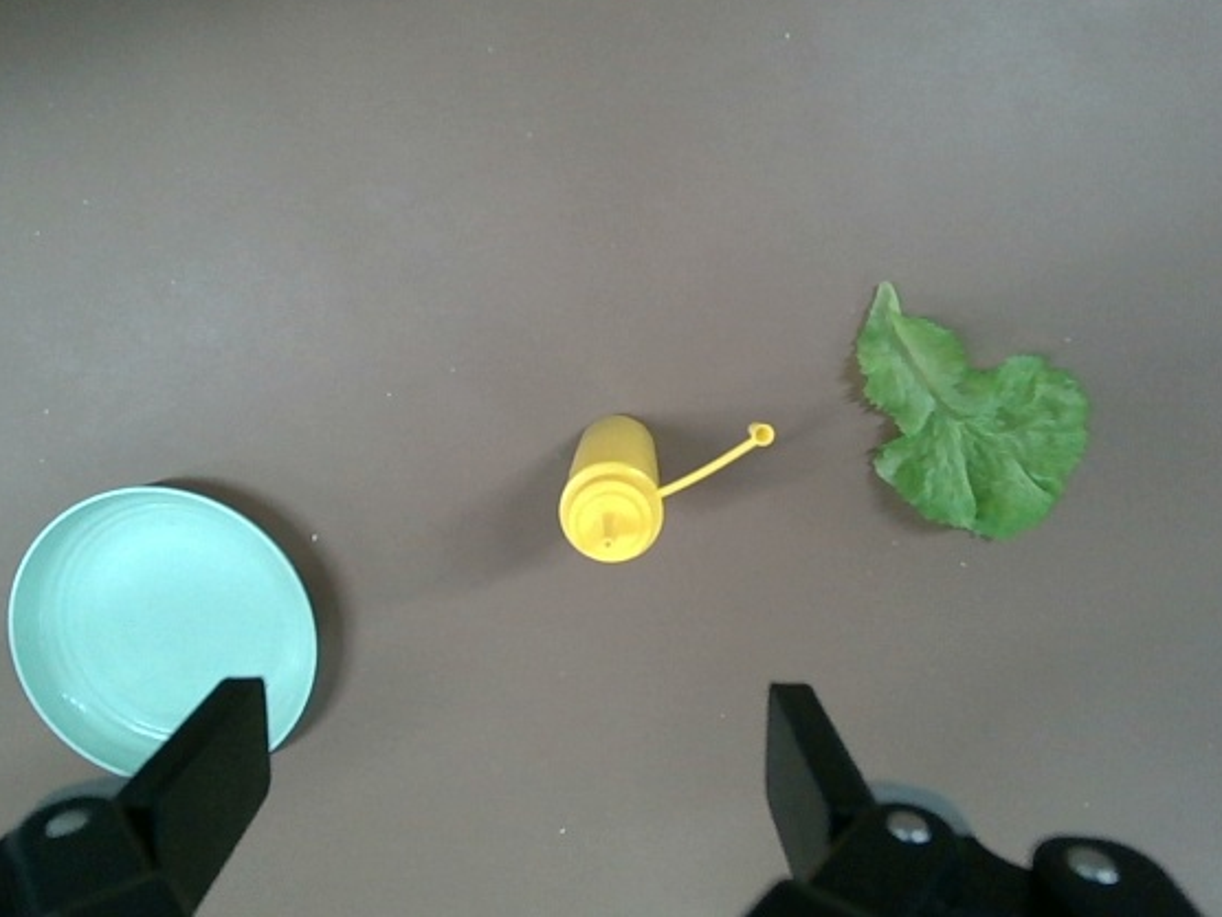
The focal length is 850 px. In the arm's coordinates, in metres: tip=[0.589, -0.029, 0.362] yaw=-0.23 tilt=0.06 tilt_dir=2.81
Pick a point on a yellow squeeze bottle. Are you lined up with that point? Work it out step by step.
Yellow squeeze bottle: pixel (612, 500)
Going straight down, the gripper lands at: (584, 459)
Error right in the image: about 0.014 m
Error up in the image: about -0.012 m
Image right, in the arm's axes = (cos(yaw), sin(yaw)) = (cos(-0.23), sin(-0.23)) = (0.974, -0.228)
Image up, in the arm's axes = (-sin(yaw), cos(yaw)) = (0.228, 0.974)
Move = error right * image right + error up * image up = 0.014 * (0.974, -0.228) + (-0.012) * (0.228, 0.974) = (0.011, -0.015) m
Goal = tip + move = (0.589, -0.029) + (0.011, -0.015) = (0.600, -0.044) m
Length of the move = sqrt(0.011^2 + (-0.015)^2) = 0.019 m
Lined up (within 0.02 m)? 0.019 < 0.02, so yes
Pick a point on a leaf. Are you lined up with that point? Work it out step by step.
Leaf: pixel (983, 456)
Going straight down, the gripper lands at: (584, 459)
Error right in the image: about 0.235 m
Error up in the image: about -0.019 m
Image right, in the arm's axes = (cos(yaw), sin(yaw)) = (cos(-0.23), sin(-0.23)) = (0.974, -0.228)
Image up, in the arm's axes = (-sin(yaw), cos(yaw)) = (0.228, 0.974)
Move = error right * image right + error up * image up = 0.235 * (0.974, -0.228) + (-0.019) * (0.228, 0.974) = (0.225, -0.072) m
Goal = tip + move = (0.589, -0.029) + (0.225, -0.072) = (0.814, -0.101) m
Length of the move = sqrt(0.225^2 + (-0.072)^2) = 0.236 m
Lined up (within 0.02 m)? 0.236 >= 0.02, so no
